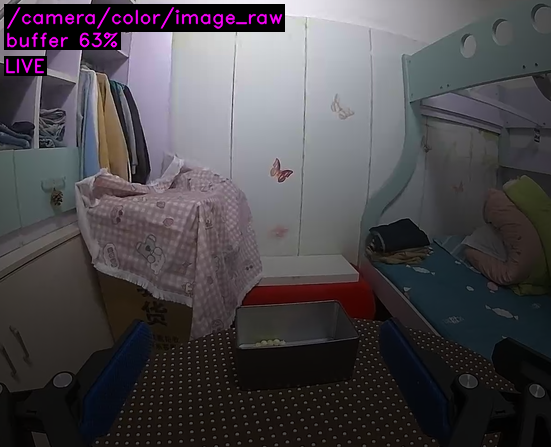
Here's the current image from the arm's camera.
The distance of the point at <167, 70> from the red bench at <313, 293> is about 56.7 in.
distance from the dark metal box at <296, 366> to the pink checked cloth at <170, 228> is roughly 25.5 in
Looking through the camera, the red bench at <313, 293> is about 54.3 in away.
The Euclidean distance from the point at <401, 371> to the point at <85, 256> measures 40.8 in.
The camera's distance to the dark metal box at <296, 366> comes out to 11.6 in.
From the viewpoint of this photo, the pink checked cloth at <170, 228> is 32.4 in away.
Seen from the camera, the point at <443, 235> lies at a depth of 68.6 in.
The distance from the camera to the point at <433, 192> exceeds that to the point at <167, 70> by 13.3 in.
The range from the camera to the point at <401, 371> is 3.4 in.
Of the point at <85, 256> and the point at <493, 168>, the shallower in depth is the point at <85, 256>.
